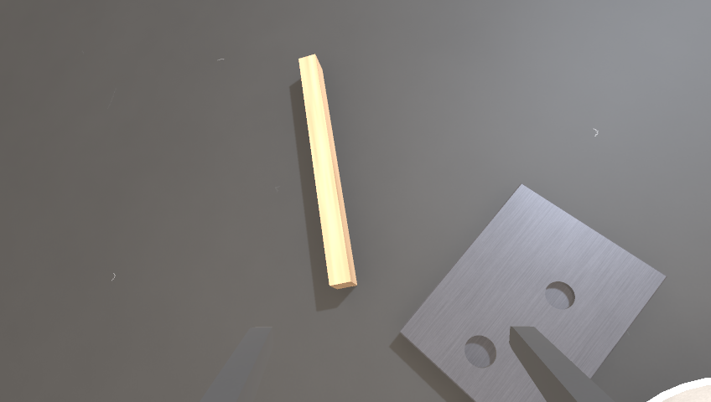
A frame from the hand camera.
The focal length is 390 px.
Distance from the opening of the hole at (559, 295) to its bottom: 0.003m
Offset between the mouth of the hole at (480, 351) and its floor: 0.004m
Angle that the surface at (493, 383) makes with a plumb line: 90 degrees
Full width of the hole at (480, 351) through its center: 0.012m
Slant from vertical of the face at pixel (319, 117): 89 degrees
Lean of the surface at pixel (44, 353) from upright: 90 degrees
